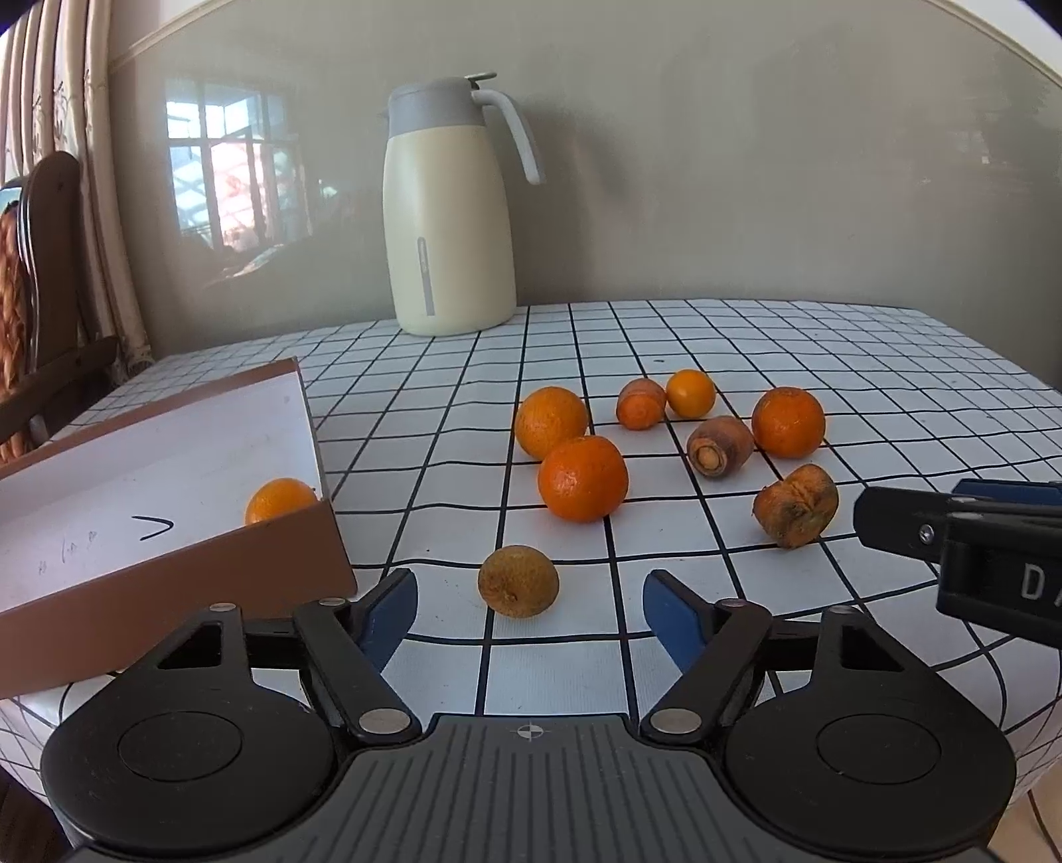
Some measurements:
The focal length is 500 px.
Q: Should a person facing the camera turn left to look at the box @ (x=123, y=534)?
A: No.
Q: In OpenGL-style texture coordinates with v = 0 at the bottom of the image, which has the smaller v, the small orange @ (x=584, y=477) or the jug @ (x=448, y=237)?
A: The small orange.
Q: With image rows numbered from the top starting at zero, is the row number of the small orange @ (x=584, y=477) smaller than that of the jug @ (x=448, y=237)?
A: No.
